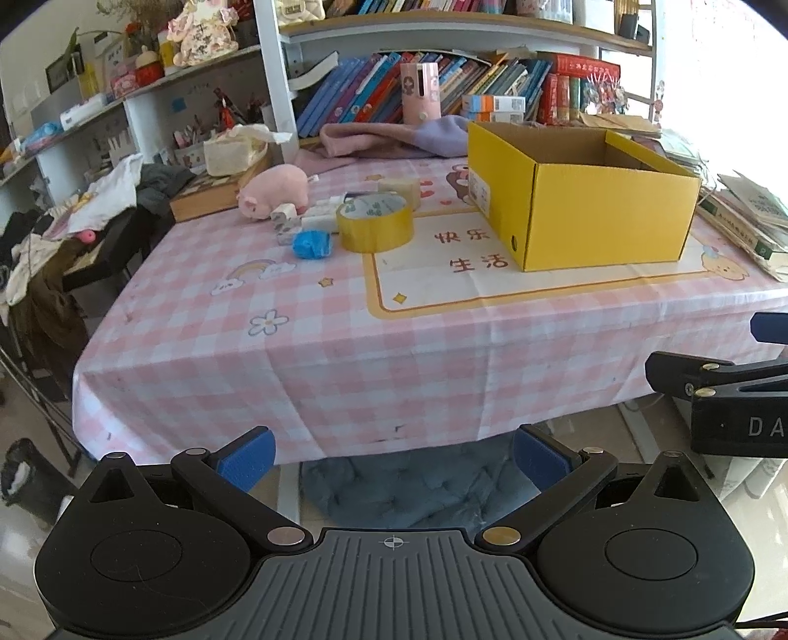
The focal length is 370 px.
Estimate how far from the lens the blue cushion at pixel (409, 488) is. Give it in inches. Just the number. 34.4
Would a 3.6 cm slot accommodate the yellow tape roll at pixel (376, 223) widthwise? no
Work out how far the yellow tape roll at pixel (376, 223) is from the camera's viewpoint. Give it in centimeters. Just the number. 38.3
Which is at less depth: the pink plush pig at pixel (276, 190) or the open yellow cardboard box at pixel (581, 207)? open yellow cardboard box
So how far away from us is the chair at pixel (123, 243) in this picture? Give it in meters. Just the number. 0.559
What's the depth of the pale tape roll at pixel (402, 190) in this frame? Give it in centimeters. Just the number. 46.3
